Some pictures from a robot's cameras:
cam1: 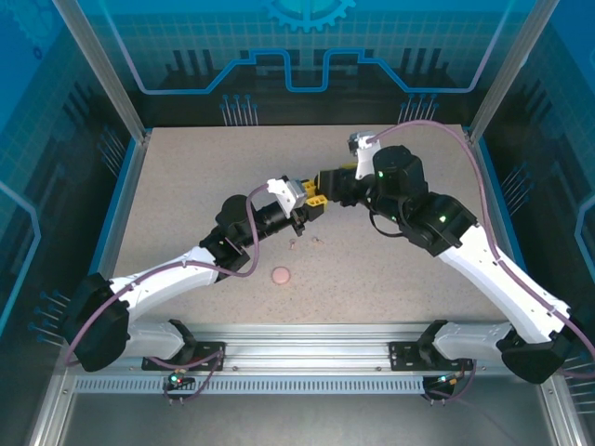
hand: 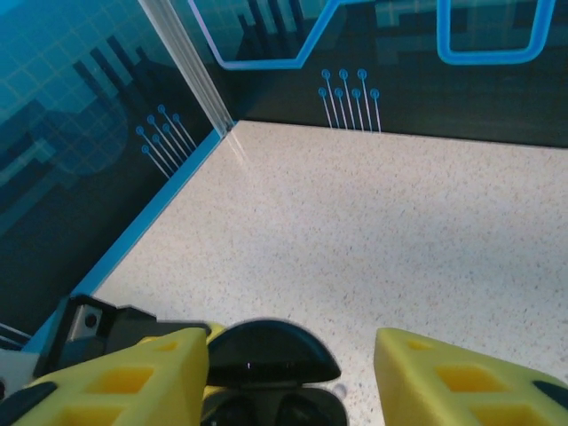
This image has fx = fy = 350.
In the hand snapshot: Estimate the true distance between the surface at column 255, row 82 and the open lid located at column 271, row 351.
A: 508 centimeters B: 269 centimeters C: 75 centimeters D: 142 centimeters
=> C
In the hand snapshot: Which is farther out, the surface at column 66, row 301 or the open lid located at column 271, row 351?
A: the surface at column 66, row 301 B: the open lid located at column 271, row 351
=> A
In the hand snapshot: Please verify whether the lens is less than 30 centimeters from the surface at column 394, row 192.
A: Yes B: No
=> B
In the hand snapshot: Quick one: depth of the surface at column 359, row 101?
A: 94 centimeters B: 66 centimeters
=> B
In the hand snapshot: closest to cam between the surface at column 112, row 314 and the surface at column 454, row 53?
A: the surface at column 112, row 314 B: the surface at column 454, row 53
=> A
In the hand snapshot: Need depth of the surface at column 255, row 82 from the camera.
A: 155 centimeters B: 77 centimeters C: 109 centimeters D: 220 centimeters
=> B
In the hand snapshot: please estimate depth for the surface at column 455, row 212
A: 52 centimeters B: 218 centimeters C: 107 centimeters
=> A
